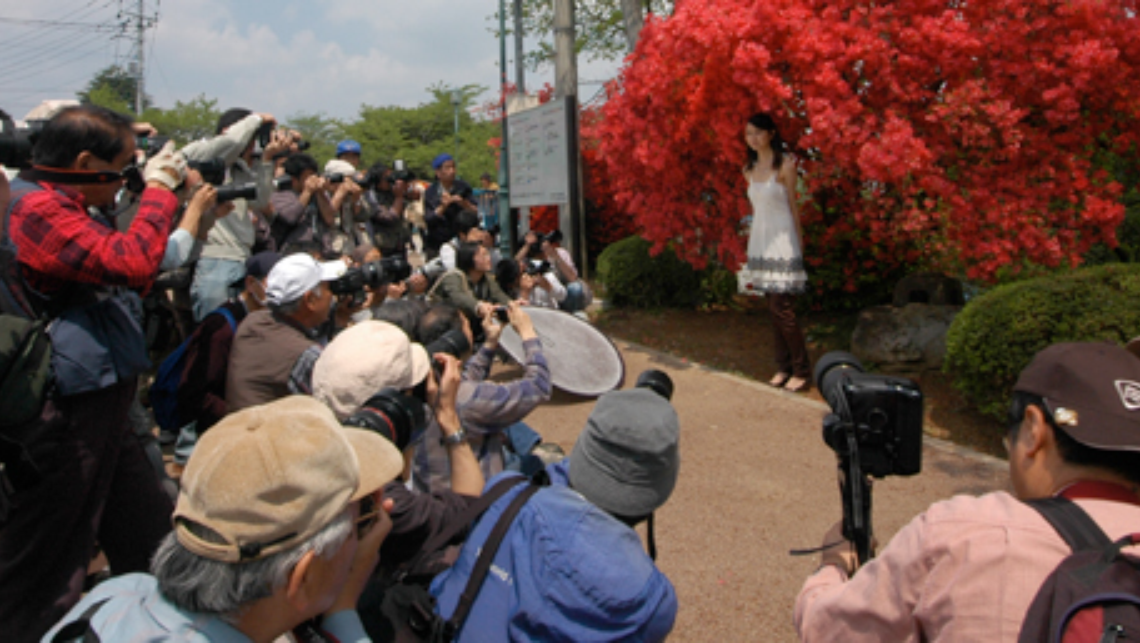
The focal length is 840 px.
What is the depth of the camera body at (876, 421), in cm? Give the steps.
Edge pixels: (824, 355), (917, 473)
Physical size ≈ 31.1 cm
Apparent size = √((917 − 824)² + (473 − 355)²) = 150 px
Depth = focal length × physical size ÷ apparent size = 840 × 31.1 ÷ 150 = 174.2 cm
